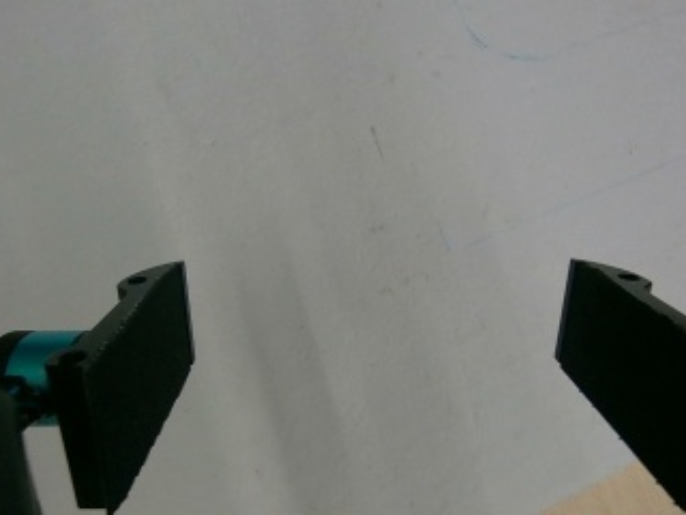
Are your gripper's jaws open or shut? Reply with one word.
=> Open
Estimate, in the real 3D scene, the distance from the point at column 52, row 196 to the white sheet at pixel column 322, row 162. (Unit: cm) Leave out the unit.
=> 11.4
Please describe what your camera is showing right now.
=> Two black gripper jaws stand apart over a pale, slightly rippled white surface with faint blue lines and small dark marks, and a bit of light tan surface shows in the bottom right corner.
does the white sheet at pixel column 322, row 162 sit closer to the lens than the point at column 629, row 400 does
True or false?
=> False.
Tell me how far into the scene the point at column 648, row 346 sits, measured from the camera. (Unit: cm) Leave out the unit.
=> 7.9
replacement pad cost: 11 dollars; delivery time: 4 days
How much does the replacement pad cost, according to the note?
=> 11 dollars
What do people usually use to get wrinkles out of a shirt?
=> A clothes iron
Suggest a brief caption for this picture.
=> Black gripper jaws over a marked white surface
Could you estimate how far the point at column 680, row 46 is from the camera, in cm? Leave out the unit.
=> 25.2
